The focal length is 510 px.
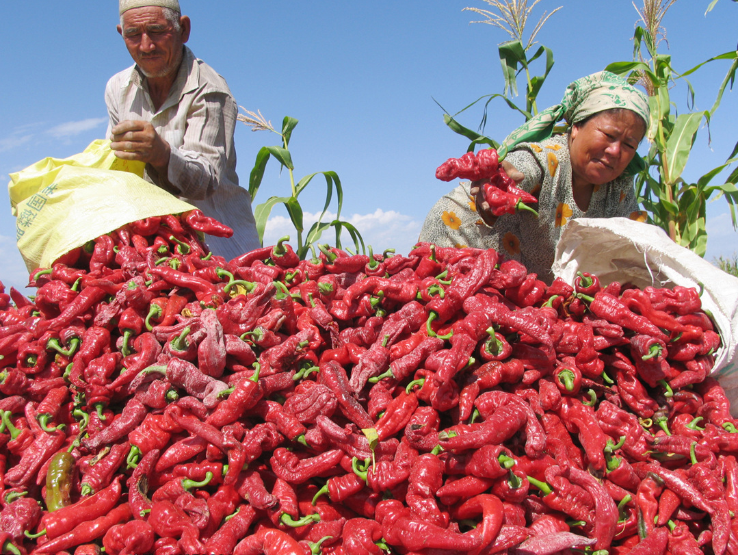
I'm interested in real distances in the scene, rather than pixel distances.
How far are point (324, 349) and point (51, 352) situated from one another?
1142 millimetres

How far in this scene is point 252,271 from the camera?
7.69ft

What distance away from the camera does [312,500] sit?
1.74 m

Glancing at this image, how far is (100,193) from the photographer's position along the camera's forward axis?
2.56 meters

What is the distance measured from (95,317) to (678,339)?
7.92 feet

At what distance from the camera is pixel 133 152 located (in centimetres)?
284

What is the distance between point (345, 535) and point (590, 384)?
1089 mm

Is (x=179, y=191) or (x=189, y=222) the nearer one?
(x=189, y=222)

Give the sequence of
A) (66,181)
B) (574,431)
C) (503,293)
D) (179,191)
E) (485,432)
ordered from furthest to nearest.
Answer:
(179,191) > (66,181) > (503,293) > (574,431) > (485,432)

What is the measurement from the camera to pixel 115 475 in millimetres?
1838

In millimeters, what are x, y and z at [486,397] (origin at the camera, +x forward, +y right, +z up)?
(1713, 394, -402)

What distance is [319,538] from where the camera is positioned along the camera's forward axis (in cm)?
163

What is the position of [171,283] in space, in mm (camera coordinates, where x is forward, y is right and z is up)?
(2212, -855, -26)

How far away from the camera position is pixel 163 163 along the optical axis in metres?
3.01

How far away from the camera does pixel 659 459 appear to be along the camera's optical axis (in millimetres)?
1885

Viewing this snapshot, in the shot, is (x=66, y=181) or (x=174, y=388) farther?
(x=66, y=181)

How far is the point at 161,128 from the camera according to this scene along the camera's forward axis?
3731mm

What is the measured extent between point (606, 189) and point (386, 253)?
2249mm

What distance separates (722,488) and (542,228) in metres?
2.14

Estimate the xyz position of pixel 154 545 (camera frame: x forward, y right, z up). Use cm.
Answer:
(162, -67, -84)

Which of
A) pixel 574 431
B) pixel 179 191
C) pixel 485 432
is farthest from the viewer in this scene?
pixel 179 191

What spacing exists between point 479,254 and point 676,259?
95cm
